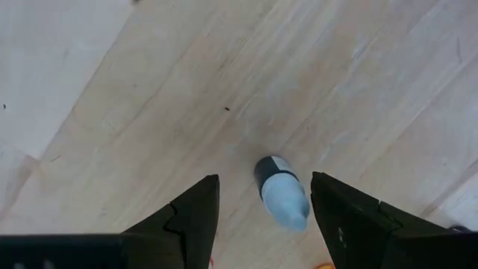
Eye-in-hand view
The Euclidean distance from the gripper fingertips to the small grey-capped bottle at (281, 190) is 14 millimeters.
